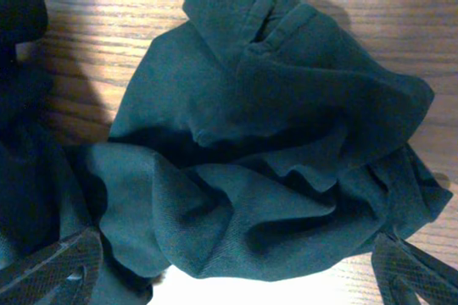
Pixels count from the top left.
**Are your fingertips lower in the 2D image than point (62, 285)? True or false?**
False

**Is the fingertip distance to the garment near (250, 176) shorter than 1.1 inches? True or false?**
False

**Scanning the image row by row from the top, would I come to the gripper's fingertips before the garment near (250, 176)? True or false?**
False

